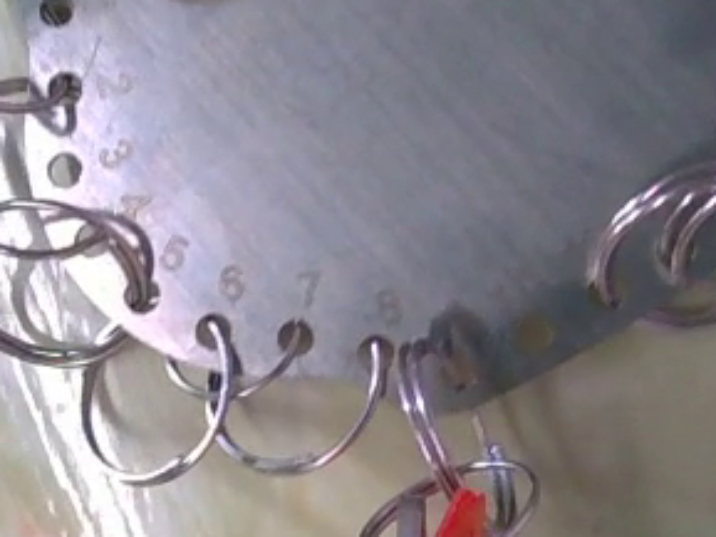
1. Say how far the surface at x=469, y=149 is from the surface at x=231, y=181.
3.0 centimetres.
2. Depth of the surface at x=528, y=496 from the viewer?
12.1 centimetres.
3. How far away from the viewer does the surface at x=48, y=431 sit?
12.5 centimetres.
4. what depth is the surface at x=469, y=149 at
12.0 centimetres.
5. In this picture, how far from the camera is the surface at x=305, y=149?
12.2 centimetres.
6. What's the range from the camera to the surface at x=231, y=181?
12.2 centimetres.
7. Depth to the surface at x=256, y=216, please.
12.2 centimetres.
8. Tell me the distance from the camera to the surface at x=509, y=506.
12.1 centimetres.
